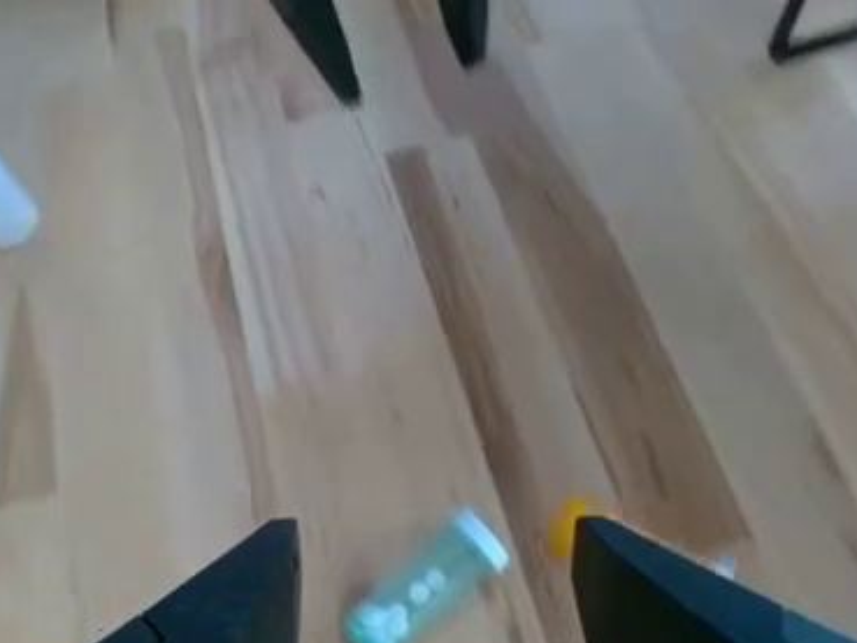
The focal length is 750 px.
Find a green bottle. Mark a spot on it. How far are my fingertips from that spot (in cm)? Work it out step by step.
Where the fingertips would meet: at (448, 546), depth: about 10.9 cm
Green bottle: at (423, 588), depth: about 28.2 cm
Forward = object depth - fingertip depth = 28.2 - 10.9 = 17.3 cm
Right of the fingertips: about 0.7 cm
Down from the fingertips: about 4.5 cm
Total distance = sqrt(forward^2 + right^2 + down^2) = sqrt(17.3^2 + 0.7^2 + 4.5^2) = 17.9 cm
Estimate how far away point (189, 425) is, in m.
0.330
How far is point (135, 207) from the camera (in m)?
0.383
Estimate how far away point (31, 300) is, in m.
0.367
